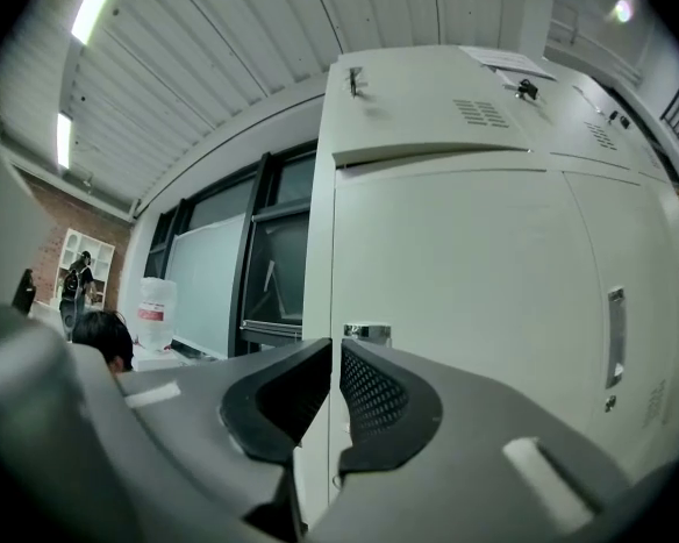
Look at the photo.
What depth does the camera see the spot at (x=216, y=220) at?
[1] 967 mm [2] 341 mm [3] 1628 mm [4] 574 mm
3
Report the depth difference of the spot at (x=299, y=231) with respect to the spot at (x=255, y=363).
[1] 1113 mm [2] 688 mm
1
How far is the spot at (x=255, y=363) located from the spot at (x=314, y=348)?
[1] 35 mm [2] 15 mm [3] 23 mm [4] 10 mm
1
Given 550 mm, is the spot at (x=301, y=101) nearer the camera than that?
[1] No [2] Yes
1
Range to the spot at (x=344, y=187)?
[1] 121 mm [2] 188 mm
2
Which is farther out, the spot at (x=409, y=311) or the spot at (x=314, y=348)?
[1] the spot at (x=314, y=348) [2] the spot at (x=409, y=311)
2
